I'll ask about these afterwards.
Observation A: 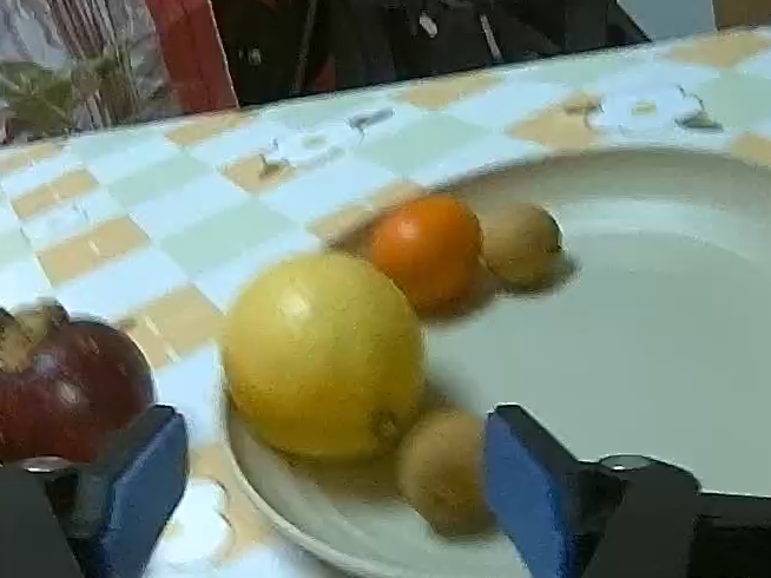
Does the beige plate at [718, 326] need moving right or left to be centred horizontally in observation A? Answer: Left.
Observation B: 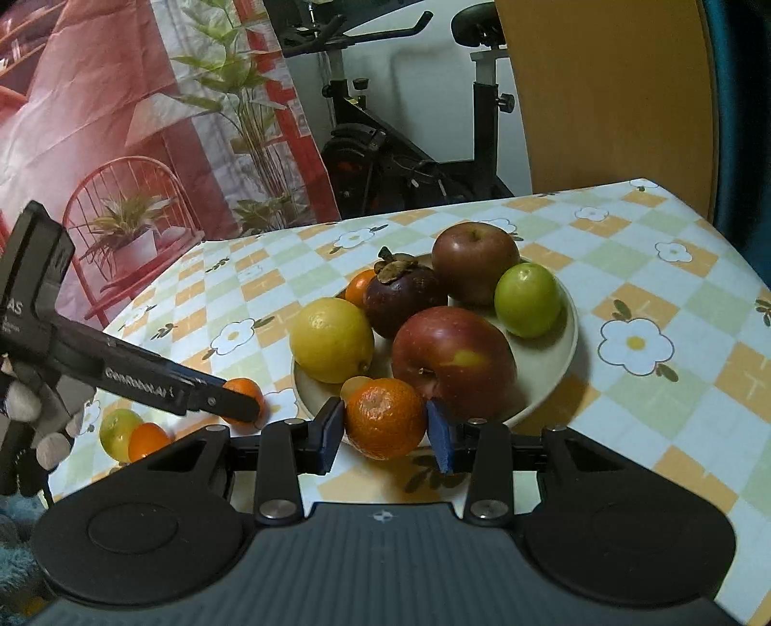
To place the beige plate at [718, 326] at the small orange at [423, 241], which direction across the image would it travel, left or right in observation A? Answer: Left.
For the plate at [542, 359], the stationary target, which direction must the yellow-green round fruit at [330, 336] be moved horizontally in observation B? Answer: Right.
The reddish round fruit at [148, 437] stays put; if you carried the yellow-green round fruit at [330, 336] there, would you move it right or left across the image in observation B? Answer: Left.
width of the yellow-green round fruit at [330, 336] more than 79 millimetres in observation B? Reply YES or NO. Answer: NO.
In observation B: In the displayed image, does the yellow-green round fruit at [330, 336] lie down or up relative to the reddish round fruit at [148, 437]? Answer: Up.
